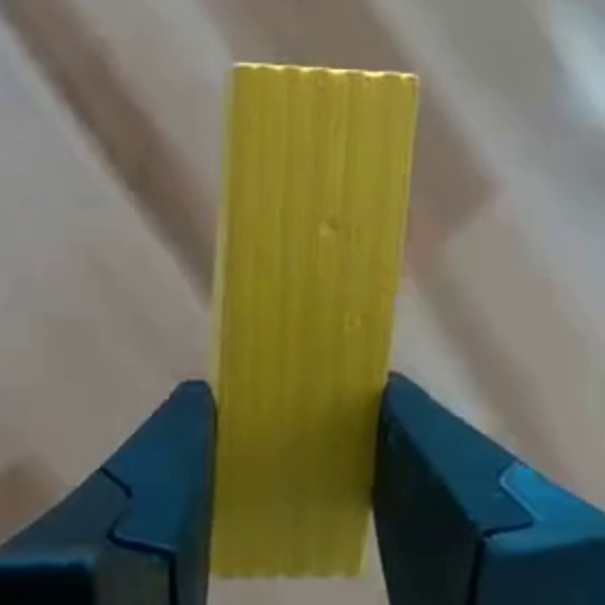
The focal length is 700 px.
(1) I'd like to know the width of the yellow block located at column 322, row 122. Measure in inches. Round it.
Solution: 1 in.
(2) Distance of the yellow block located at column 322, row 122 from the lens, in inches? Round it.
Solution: 3 in.
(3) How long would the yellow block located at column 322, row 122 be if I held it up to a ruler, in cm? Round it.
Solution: 7 cm.
